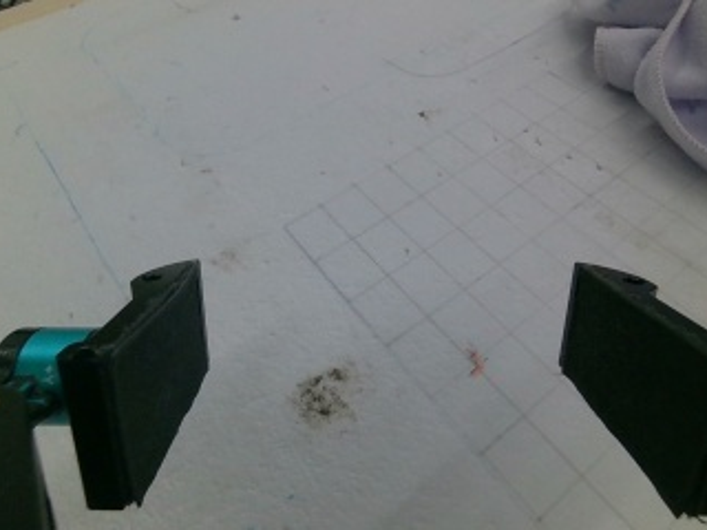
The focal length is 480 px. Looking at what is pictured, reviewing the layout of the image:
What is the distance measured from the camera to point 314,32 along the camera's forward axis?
299 millimetres

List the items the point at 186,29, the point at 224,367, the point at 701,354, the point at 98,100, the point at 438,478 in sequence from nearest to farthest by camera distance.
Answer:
the point at 701,354, the point at 438,478, the point at 224,367, the point at 98,100, the point at 186,29

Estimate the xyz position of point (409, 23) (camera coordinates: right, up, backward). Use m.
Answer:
(0.035, 0.154, -0.304)

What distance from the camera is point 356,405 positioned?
0.535 ft

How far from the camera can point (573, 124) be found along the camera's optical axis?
0.24 m

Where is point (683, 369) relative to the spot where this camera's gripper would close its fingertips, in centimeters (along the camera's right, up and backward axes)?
(4.3, -0.9, 3.9)

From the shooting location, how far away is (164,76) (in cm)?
27.5

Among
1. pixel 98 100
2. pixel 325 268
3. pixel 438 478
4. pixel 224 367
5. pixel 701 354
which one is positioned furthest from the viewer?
pixel 98 100

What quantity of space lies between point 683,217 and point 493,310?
10.0 cm

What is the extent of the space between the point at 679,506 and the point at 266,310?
140 millimetres

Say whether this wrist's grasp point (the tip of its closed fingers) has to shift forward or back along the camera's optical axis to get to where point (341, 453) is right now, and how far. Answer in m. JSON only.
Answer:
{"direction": "forward", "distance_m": 0.041}

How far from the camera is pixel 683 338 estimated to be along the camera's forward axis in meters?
0.07

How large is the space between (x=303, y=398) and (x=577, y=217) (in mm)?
140

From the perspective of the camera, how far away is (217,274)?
0.639 ft

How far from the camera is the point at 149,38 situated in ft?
0.98

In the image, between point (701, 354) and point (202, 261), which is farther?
point (202, 261)

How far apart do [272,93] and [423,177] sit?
10.2cm

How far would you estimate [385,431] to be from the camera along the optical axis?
15.8 cm

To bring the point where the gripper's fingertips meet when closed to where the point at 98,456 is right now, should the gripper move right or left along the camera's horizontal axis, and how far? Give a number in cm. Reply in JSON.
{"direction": "left", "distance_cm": 4.3}

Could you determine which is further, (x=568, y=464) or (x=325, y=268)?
(x=325, y=268)

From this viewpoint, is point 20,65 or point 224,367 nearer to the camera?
point 224,367

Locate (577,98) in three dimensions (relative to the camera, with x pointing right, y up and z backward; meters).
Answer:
(0.119, 0.089, -0.257)

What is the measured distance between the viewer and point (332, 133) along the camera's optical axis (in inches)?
9.62

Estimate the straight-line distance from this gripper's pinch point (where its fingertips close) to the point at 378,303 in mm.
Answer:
74

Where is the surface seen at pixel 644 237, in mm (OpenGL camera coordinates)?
(121, 12, -203)

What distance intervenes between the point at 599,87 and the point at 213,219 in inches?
8.52

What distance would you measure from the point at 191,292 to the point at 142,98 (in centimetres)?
21.7
